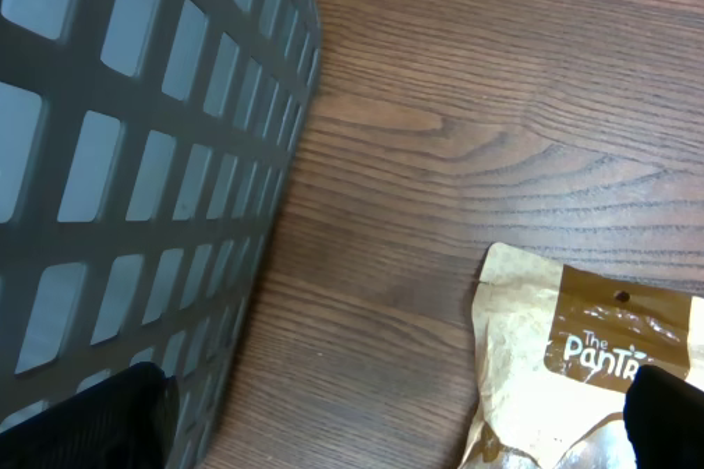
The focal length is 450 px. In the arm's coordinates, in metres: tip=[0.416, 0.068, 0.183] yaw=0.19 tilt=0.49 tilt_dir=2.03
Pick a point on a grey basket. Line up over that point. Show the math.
Grey basket: at (128, 83)
Spot straight below the gripper: (427, 291)
Offset right in the picture ≈ -0.066 m
Offset up in the picture ≈ 0.071 m
Picture right, in the arm's axes = (cos(yaw), sin(yaw)) = (cos(0.19), sin(0.19)) = (0.982, 0.189)
Picture up, in the arm's axes = (-sin(yaw), cos(yaw)) = (-0.189, 0.982)
Move = offset right × picture right + offset up × picture up = -0.066 × (0.982, 0.189) + 0.071 × (-0.189, 0.982) = (-0.078, 0.057) m
New position = tip + move = (0.416, 0.068) + (-0.078, 0.057) = (0.338, 0.125) m
Distance to move = √((-0.078)² + 0.057²) = 0.097 m
Lined up before moving (within 0.02 m)? 0.097 ≥ 0.02, so no
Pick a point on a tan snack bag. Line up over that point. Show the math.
Tan snack bag: at (572, 325)
Spot straight below the gripper: (427, 291)
Offset right in the picture ≈ 0.079 m
Offset up in the picture ≈ -0.013 m
Picture right, in the arm's axes = (cos(yaw), sin(yaw)) = (cos(0.19), sin(0.19)) = (0.982, 0.189)
Picture up, in the arm's axes = (-sin(yaw), cos(yaw)) = (-0.189, 0.982)
Move = offset right × picture right + offset up × picture up = 0.079 × (0.982, 0.189) + (-0.013) × (-0.189, 0.982) = (0.080, 0.002) m
New position = tip + move = (0.416, 0.068) + (0.080, 0.002) = (0.496, 0.070) m
Distance to move = √(0.080² + 0.002²) = 0.080 m
Lined up before moving (within 0.02 m)? 0.080 ≥ 0.02, so no
